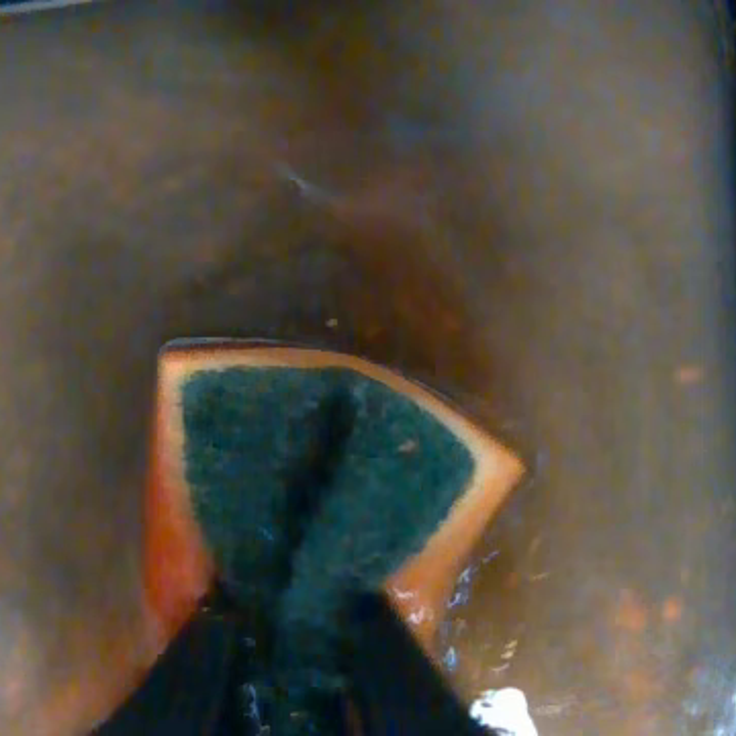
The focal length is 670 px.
Up or down from the gripper's aim in the wrist cam: how far to the sponge at (330, 461)? Reply in plain English.
In the wrist view, the vertical jog that puts the tool tip in line with the sponge at (330, 461) is 2.5 centimetres up.
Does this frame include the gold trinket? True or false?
False.
